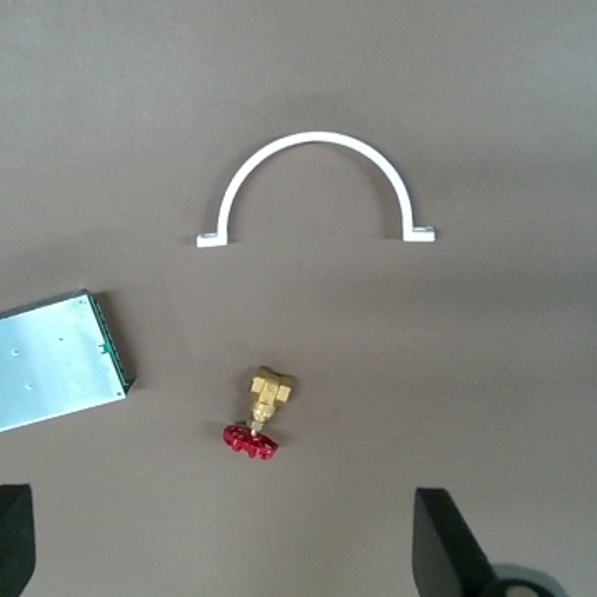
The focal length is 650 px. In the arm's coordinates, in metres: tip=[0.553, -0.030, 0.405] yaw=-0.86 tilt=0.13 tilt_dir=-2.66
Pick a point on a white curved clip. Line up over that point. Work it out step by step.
White curved clip: at (412, 234)
Spot straight below the gripper: (265, 249)
Error right in the image ≈ 0.123 m
Error up in the image ≈ 0.014 m
Image right, in the arm's axes = (cos(yaw), sin(yaw)) = (cos(-0.86), sin(-0.86)) = (0.652, -0.758)
Image up, in the arm's axes = (-sin(yaw), cos(yaw)) = (0.758, 0.652)
Move = error right × image right + error up × image up = 0.123 × (0.652, -0.758) + 0.014 × (0.758, 0.652) = (0.091, -0.084) m
New position = tip + move = (0.553, -0.030) + (0.091, -0.084) = (0.644, -0.114) m
Distance to move = √(0.091² + (-0.084)²) = 0.124 m
Already lined up (within 0.02 m)? 0.124 ≥ 0.02, so no
